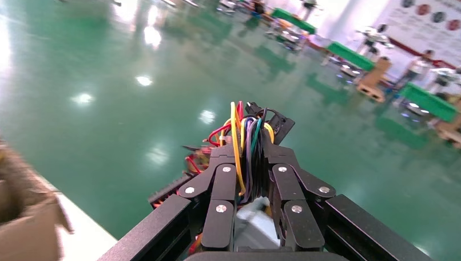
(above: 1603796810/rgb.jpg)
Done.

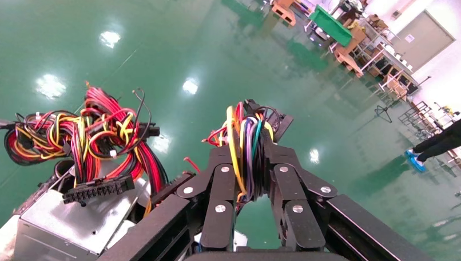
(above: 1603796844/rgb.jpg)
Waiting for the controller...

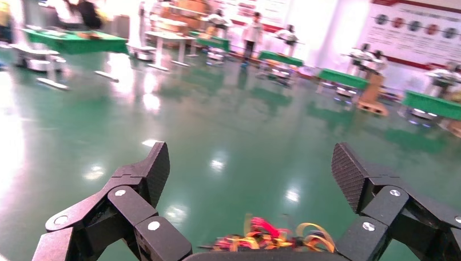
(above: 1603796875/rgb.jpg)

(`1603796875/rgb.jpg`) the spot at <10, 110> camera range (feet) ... 8.0
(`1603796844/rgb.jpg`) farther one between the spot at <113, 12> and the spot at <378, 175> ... spot at <378, 175>
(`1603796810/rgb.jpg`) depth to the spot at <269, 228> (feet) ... 1.1
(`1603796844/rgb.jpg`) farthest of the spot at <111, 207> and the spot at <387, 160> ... spot at <387, 160>
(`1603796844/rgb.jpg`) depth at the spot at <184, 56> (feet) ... 7.0
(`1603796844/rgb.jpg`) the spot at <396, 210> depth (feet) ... 8.0
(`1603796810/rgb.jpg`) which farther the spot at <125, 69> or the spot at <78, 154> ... spot at <125, 69>
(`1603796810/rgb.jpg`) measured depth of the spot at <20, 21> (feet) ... 7.3
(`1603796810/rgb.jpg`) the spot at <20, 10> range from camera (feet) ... 7.8
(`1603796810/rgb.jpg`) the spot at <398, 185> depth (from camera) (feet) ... 8.0
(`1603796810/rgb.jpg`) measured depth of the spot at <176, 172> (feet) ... 5.1
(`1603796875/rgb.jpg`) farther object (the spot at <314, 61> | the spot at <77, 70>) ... spot at <314, 61>
